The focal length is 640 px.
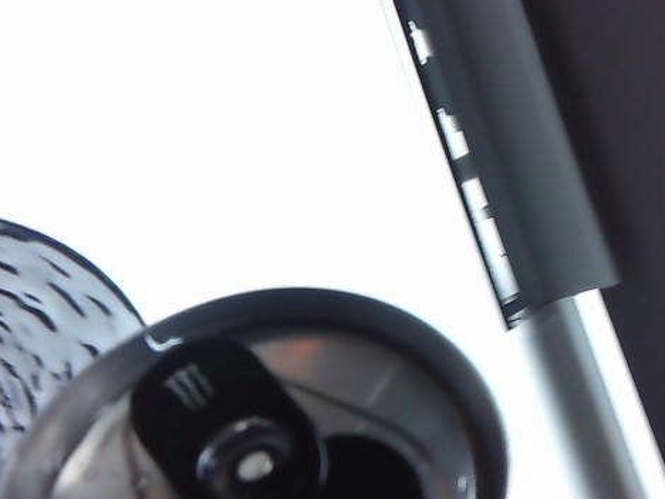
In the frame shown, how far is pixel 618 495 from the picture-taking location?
0.50m

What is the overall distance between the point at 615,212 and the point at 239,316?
475 millimetres

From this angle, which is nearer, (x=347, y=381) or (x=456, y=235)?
(x=347, y=381)

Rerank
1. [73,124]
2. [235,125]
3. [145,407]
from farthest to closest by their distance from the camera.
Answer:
[235,125]
[73,124]
[145,407]

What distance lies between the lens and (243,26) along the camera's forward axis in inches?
12.89

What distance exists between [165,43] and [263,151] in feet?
0.21

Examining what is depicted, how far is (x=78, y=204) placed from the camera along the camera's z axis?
23.5 centimetres

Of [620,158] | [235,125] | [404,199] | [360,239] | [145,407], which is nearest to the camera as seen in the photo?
[145,407]

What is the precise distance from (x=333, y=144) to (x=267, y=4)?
3.15 inches

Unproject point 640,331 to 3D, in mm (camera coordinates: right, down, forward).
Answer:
(239, 64, 494)

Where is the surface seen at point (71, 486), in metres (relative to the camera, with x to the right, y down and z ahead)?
(-0.025, 0.023, 0.062)

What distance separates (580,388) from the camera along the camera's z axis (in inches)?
19.89

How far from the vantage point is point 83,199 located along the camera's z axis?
9.31 inches

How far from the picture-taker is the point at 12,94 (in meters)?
0.23

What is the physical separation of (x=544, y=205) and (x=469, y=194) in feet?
0.25

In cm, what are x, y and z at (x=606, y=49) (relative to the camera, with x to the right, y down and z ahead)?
(20.1, -14.7, 47.1)

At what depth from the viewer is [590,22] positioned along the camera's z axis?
47.5 cm

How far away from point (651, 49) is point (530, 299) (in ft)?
0.65

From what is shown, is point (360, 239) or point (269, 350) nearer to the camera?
point (269, 350)

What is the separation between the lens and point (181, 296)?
25.5cm

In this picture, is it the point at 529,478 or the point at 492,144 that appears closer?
the point at 529,478

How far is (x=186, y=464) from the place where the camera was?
0.06 metres

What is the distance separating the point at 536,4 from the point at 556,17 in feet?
0.07
